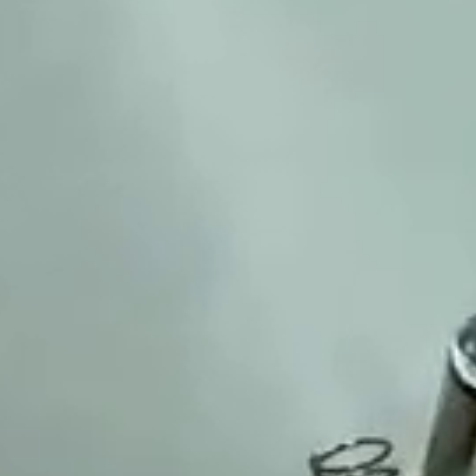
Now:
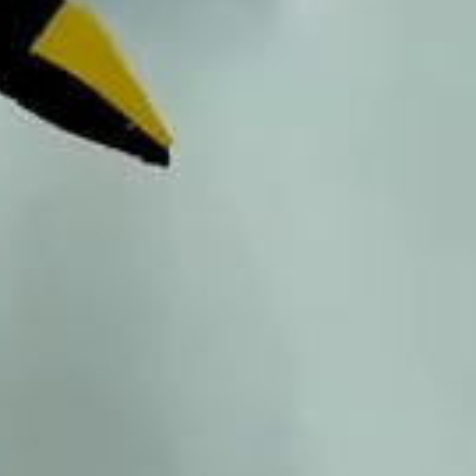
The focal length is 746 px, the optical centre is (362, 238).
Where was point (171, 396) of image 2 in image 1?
[163, 203]
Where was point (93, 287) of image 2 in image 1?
[51, 109]
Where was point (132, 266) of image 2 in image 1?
[95, 81]
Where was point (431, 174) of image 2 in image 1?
out of view
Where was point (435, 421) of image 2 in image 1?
out of view
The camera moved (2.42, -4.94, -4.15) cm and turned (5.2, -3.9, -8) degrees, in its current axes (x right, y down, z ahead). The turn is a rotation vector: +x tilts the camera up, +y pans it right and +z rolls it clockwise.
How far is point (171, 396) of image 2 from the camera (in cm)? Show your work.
In image 1: (163, 203)
Lens distortion: too large to triangulate
Depth ~ 23.2 cm
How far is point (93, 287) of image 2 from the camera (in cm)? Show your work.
In image 1: (51, 109)
Lens distortion: too large to triangulate
Depth ~ 26.0 cm
